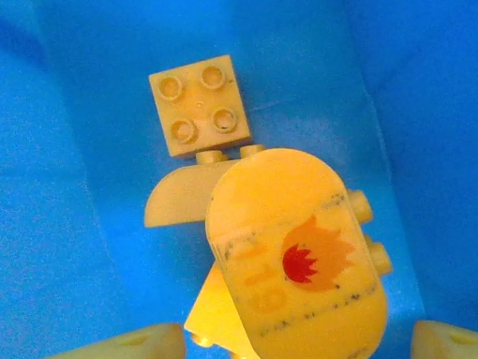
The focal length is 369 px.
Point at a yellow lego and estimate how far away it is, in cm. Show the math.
Pixel: (197, 106)
Edges: (160, 118), (241, 97)
Apparent span = sqrt((241 - 160)**2 + (118 - 97)**2) = 84 px
True span ~ 3.1 cm
Depth = focal length * true span / apparent span = 369 * 3.1 / 84 = 13.6 cm
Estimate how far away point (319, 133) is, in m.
0.157
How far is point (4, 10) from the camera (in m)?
0.137
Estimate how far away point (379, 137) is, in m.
0.154
